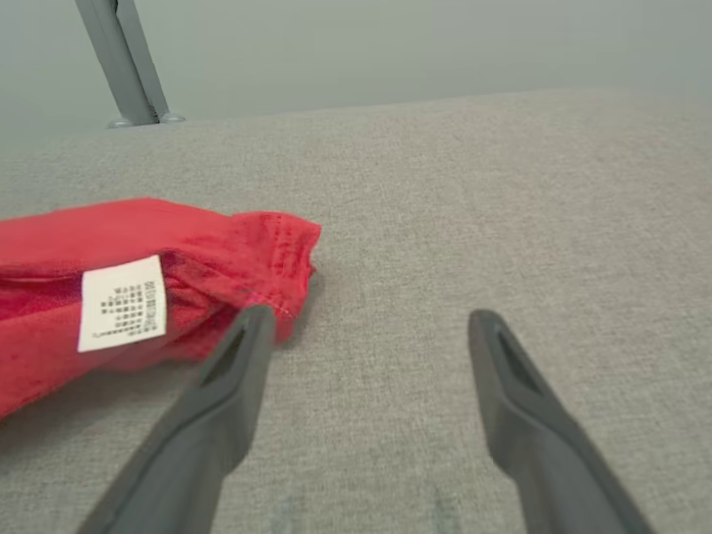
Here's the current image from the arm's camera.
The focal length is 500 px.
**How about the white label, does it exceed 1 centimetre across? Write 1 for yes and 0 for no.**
1

